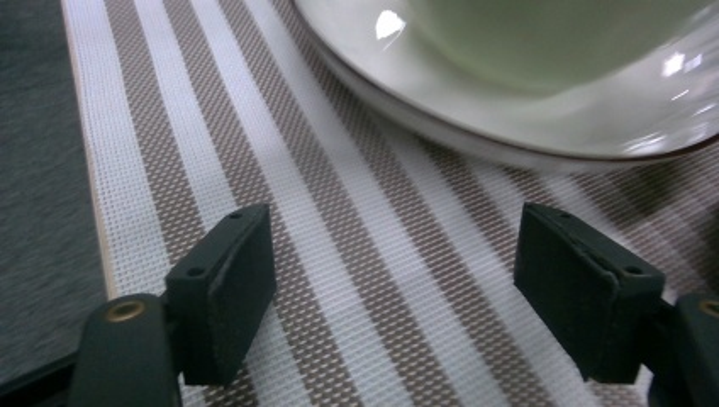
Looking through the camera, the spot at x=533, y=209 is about 8.8 cm away.
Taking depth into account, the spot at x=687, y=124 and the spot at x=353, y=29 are 12.8 cm apart.
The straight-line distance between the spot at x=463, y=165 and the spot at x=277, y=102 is 7.4 cm.
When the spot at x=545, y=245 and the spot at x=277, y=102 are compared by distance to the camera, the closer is the spot at x=545, y=245.
